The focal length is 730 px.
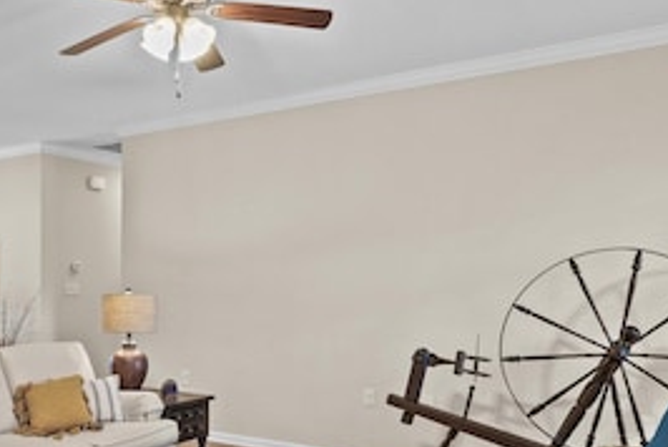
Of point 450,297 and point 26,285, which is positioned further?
point 26,285

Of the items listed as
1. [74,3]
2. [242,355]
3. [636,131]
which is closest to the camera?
[74,3]

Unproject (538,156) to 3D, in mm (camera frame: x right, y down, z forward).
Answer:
(1195, -389, 5057)

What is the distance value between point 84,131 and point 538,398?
4362 millimetres

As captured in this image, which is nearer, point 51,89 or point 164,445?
point 164,445

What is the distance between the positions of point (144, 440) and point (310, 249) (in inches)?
85.1

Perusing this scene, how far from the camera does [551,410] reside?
193 inches

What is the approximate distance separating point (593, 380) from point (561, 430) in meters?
0.34

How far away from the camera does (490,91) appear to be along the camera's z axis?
5.20 metres

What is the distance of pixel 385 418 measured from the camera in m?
5.28

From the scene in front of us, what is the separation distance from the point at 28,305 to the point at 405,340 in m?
3.83

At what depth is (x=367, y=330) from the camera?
5.39 m

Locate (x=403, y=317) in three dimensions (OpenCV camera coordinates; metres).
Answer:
(0.43, 0.67, 5.30)

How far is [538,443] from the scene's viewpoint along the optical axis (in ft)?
15.6

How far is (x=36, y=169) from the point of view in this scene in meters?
6.93

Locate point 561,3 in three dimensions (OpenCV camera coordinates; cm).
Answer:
(109, -110, 427)

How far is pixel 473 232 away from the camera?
5178 mm

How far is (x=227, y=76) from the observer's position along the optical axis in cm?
516

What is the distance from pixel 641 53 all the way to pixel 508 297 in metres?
1.57

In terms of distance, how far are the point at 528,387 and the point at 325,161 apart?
208 cm

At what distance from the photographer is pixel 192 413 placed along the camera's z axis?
15.1 feet

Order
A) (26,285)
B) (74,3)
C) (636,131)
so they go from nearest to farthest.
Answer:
(74,3) < (636,131) < (26,285)
